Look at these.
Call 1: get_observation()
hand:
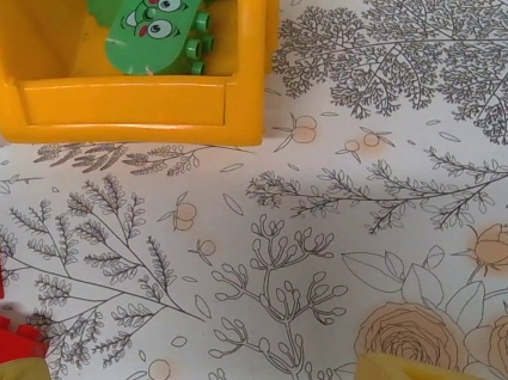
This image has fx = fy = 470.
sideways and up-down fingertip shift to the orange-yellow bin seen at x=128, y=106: Left by 1.1 inches; up by 1.0 inches
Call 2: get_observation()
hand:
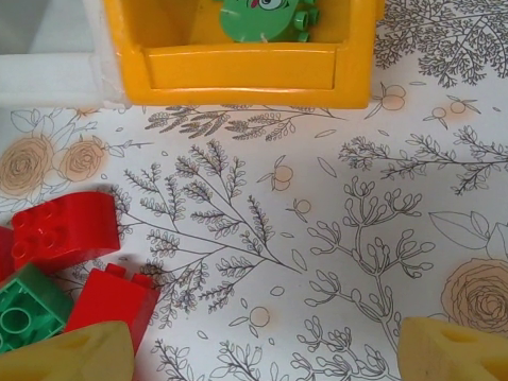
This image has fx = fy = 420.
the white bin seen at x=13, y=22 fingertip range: 10.9 inches
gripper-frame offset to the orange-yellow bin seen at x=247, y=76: Left by 0.2 inches; up by 1.4 inches; forward by 4.8 inches
